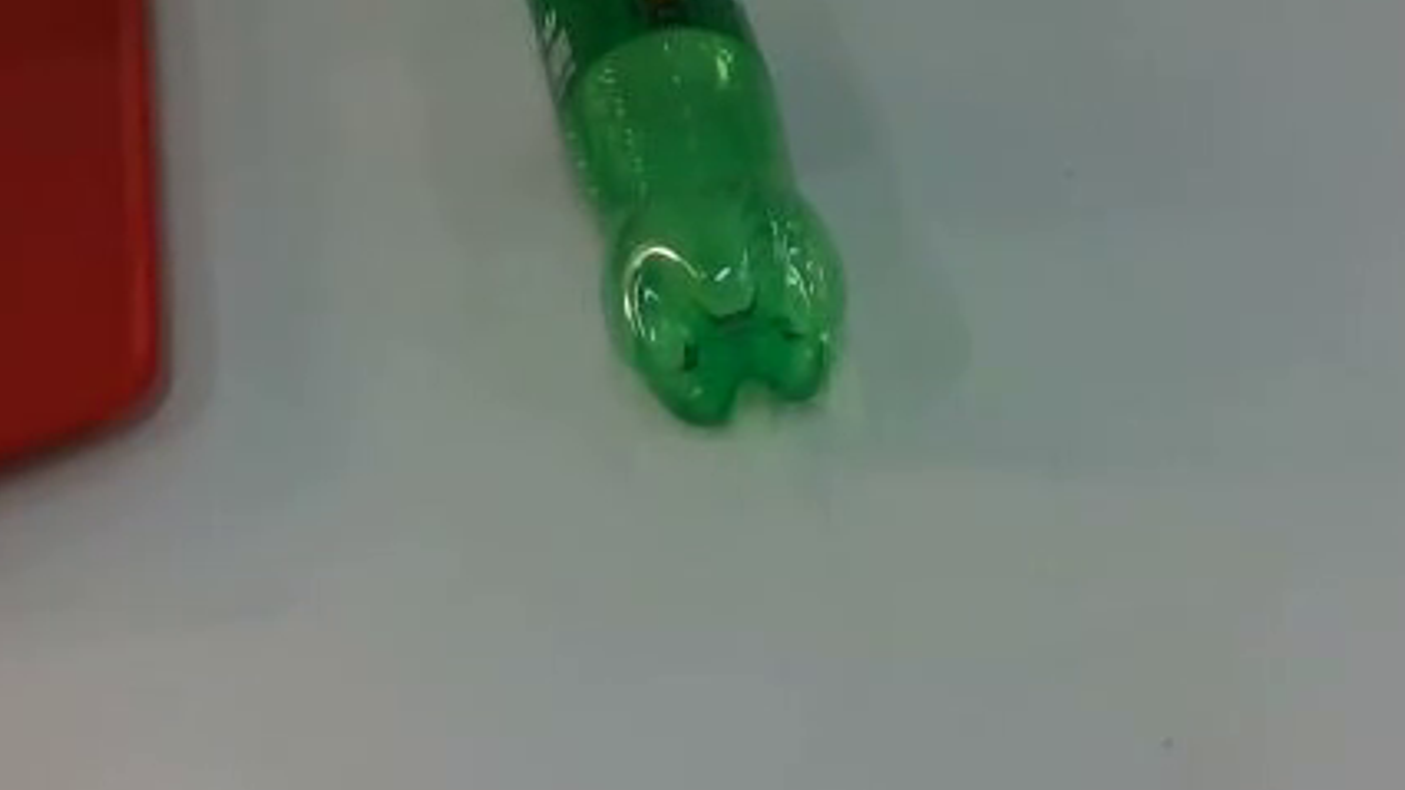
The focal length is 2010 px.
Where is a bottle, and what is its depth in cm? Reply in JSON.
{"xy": [722, 289], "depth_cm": 48.7}
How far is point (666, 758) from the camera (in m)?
0.454
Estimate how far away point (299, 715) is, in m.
0.467
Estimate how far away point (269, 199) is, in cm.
58.8
